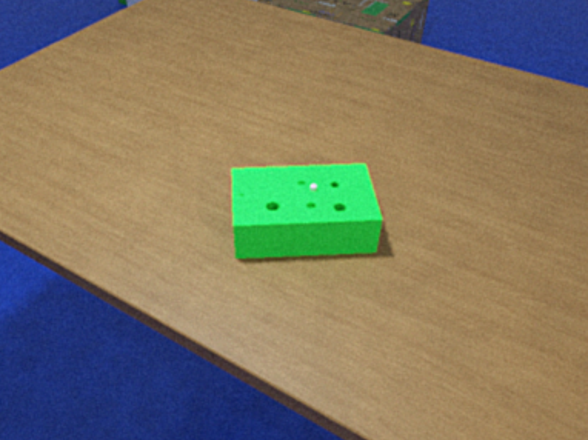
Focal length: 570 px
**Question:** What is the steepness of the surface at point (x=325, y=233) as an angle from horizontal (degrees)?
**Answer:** 90

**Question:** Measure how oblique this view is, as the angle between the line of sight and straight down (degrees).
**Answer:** 48

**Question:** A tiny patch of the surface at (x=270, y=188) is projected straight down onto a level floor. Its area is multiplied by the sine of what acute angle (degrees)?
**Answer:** 90

